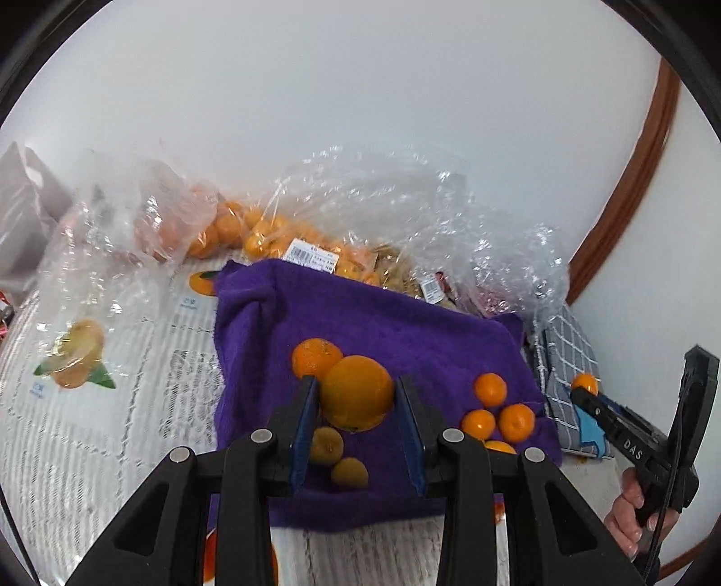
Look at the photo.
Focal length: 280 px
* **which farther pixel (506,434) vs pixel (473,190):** pixel (473,190)
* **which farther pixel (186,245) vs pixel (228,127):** pixel (228,127)
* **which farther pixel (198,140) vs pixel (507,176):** pixel (507,176)
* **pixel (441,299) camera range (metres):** 0.349
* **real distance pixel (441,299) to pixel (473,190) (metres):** 0.209
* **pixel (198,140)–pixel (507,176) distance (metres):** 0.482
